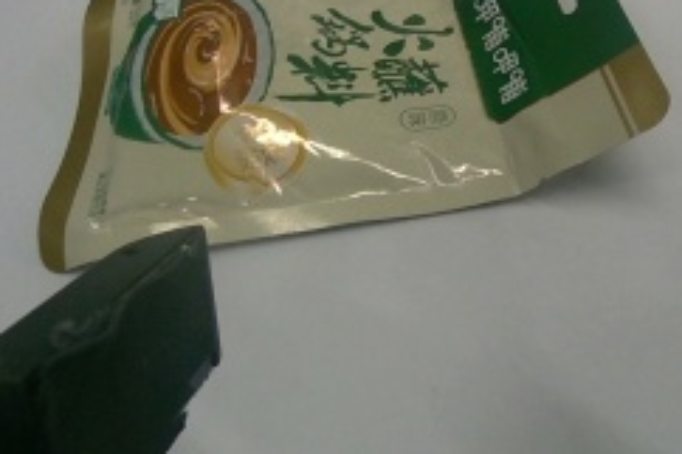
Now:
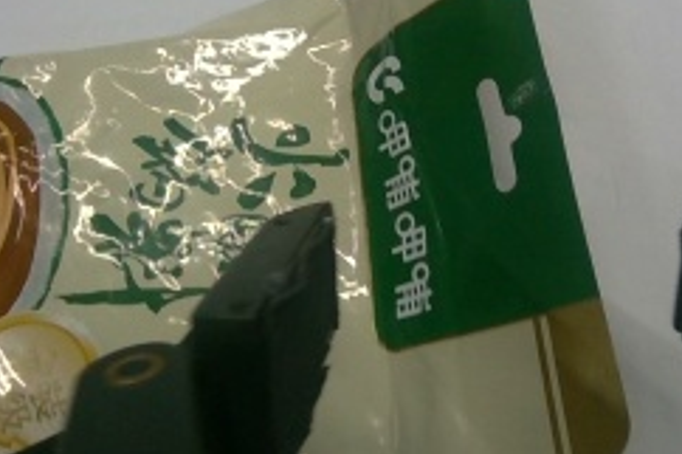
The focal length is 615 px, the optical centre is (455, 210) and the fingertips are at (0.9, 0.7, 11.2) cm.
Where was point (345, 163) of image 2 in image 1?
[451, 34]
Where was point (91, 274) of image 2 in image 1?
[293, 86]
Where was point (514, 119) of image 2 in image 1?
out of view
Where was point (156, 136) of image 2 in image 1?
[324, 16]
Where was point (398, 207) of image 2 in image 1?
[495, 47]
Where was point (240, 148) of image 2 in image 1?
[379, 25]
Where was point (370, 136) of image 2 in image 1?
[469, 14]
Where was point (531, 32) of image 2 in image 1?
out of view
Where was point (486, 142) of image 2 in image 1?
out of view
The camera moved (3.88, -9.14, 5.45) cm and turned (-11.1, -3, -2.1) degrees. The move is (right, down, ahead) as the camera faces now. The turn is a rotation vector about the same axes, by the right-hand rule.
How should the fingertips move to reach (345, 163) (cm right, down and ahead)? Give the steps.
Same point in image 1: (451, 34)
Lens distortion: small
Corrected for the turn = (451, 34) rotated by (11.1, 3, 2.1) degrees = (494, -104)
Disparity in y = -104 - 163 = -267 px
Pixels from centre = -104 - 210 = -314 px
Depth = (focal length * move down - pixels from centre * move ahead) / disparity = (615 * (-9.14) - (-314) * 5.45) / (-267) = (-5621.1 - (-1711.3)) / (-267) = -3909.8 / (-267) = 14.6 cm
Right of the camera = (x - centre x) * depth / focal length = (345 - 455) * 14.6 / 615 = -2.6 cm
Down from the camera = (y - centre y) * depth / focal length = (163 - 210) * 14.6 / 615 = -1.1 cm
Offset = (right, down, depth) - fingertips = (-2.6, -1.1, 14.6) - (0.9, 0.7, 11.2) = (-3.5, -1.8, 3.4) cm
Between the fingers? no
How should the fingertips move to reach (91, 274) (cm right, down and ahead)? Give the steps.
Same point in image 1: (293, 86)
Lens distortion: small
Corrected for the turn = (293, 86) rotated by (11.1, 3, 2.1) degrees = (325, -48)
Disparity in y = -48 - 274 = -322 px
Pixels from centre = -48 - 210 = -258 px
Depth = (focal length * move down - pixels from centre * move ahead) / disparity = (615 * (-9.14) - (-258) * 5.45) / (-322) = (-5621.1 - (-1406.1)) / (-322) = -4215 / (-322) = 13.1 cm
Right of the camera = (x - centre x) * depth / focal length = (91 - 455) * 13.1 / 615 = -7.8 cm
Down from the camera = (y - centre y) * depth / focal length = (274 - 210) * 13.1 / 615 = 1.4 cm
Offset = (right, down, depth) - fingertips = (-7.8, 1.4, 13.1) - (0.9, 0.7, 11.2) = (-8.7, 0.7, 1.9) cm
Between the fingers? no
